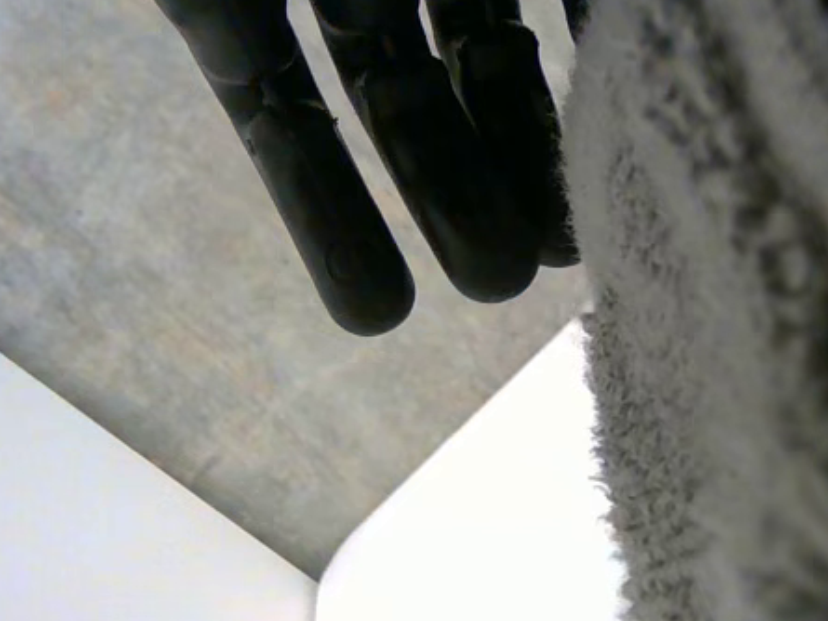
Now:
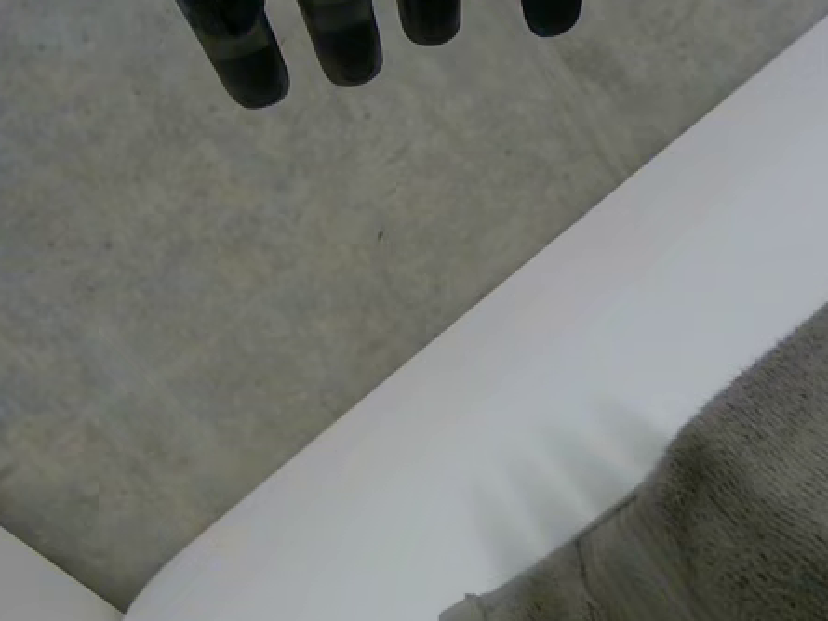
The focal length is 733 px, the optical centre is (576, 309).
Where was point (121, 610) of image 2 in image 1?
[315, 578]
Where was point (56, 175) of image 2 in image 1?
[236, 200]
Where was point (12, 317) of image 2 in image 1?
[208, 327]
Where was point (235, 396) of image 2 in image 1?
[396, 386]
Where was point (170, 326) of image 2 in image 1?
[337, 326]
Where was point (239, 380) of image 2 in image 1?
[398, 371]
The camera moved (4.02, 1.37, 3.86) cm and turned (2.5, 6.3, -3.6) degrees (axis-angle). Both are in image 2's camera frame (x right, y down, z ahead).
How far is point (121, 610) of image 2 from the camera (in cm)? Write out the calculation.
Same point in image 1: (315, 578)
Lens distortion: small
Corrected for the turn = (315, 578) rotated by (-2.5, -6.3, 3.6) degrees = (196, 608)
Parallax in x = 196 - 121 = 75 px
Pixels from centre = 196 - 576 = -380 px
Depth = (focal length · move right - pixels from centre · move ahead) / parallax = (733 · 4.02 - (-380) · 3.86) / 75 = (2946.66 - (-1466.8)) / 75 = 4413.46 / 75 = 58.8 cm
